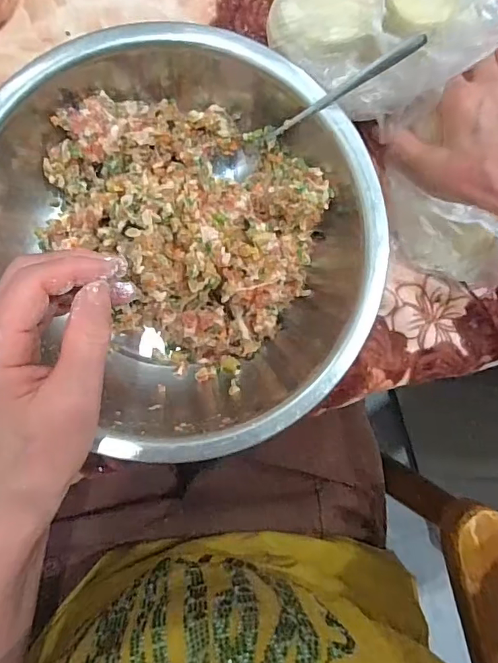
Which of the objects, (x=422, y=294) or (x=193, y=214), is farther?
(x=422, y=294)

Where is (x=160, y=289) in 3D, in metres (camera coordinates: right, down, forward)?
(-0.063, -0.030, 0.322)

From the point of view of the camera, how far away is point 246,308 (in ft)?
1.12

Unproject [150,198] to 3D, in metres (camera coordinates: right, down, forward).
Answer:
(-0.067, -0.091, 0.309)

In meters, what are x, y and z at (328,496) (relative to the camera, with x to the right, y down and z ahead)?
(0.069, 0.144, 0.435)

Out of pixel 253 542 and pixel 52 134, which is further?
pixel 253 542

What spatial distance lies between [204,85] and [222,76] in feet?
0.05

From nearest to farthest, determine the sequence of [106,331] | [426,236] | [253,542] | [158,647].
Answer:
[106,331], [158,647], [426,236], [253,542]

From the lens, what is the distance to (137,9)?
1.217ft

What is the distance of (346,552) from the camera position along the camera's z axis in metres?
0.43

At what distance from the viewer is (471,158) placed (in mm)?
316

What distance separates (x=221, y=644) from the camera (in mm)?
247

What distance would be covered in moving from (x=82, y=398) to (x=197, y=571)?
0.18 meters

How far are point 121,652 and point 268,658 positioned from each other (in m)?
0.08

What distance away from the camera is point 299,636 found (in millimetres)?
245

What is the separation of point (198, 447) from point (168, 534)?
17.9cm

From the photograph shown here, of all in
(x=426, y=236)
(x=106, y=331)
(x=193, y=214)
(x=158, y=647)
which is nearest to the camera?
(x=106, y=331)

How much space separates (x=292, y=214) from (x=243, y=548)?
27.1 cm

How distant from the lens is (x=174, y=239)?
32.0cm

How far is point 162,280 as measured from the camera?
1.044ft

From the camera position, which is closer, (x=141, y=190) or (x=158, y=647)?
(x=158, y=647)

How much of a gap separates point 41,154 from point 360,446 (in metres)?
0.37

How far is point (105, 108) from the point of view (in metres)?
0.32
